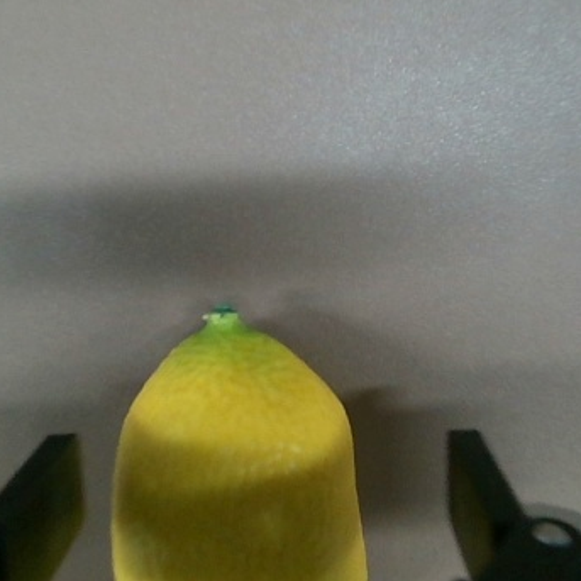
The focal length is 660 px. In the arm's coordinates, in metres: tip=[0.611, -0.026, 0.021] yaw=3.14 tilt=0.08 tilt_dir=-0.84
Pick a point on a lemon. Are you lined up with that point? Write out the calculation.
Lemon: pixel (234, 492)
Going straight down, the gripper lands at: (265, 444)
Offset right in the image: about -0.003 m
Offset up in the image: about 0.004 m
Image right, in the arm's axes = (cos(yaw), sin(yaw)) = (cos(3.14), sin(3.14)) = (-1.000, 0.002)
Image up, in the arm's axes = (-sin(yaw), cos(yaw)) = (-0.002, -1.000)
Move = offset right * image right + offset up * image up = -0.003 * (-1.000, 0.002) + 0.004 * (-0.002, -1.000) = (0.003, -0.004) m
Goal = tip + move = (0.611, -0.026) + (0.003, -0.004) = (0.614, -0.030) m
Length of the move = sqrt(0.003^2 + (-0.004)^2) = 0.005 m
Lined up (within 0.02 m)? 0.005 < 0.02, so yes
